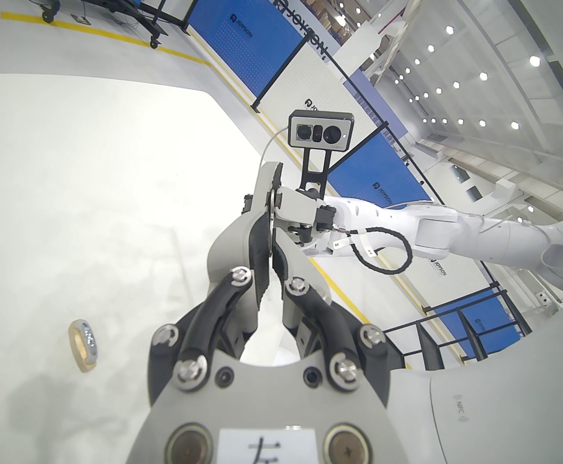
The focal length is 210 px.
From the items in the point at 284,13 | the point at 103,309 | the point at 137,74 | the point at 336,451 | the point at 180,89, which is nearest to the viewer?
the point at 336,451

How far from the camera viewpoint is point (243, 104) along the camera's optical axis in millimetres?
2954

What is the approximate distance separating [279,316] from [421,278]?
12.824 ft

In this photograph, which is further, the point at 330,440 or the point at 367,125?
the point at 367,125

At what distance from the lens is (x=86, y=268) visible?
0.751 feet

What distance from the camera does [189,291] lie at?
0.999 feet

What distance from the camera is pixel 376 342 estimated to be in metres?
0.072

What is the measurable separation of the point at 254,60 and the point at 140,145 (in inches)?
127.38

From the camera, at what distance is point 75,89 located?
1.061 feet

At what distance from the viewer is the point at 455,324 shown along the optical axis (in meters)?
3.311

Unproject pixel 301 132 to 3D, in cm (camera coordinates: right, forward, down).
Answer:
(3.0, 22.1, -10.6)

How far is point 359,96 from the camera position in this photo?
256.4cm

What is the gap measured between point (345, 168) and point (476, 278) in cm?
266.6

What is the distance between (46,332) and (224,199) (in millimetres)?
350

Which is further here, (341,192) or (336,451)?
(341,192)

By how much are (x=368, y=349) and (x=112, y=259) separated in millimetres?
294

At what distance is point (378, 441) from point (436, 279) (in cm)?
424.9

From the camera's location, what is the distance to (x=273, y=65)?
2.733 metres

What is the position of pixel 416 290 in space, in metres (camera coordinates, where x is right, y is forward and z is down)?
(2.442, 3.506, 0.997)

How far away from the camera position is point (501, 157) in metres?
4.423

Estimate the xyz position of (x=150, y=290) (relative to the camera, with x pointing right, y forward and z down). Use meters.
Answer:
(-0.159, 0.266, 0.075)

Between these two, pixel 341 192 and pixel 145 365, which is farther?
pixel 341 192

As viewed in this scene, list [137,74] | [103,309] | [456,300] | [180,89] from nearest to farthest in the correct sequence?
[103,309]
[180,89]
[137,74]
[456,300]
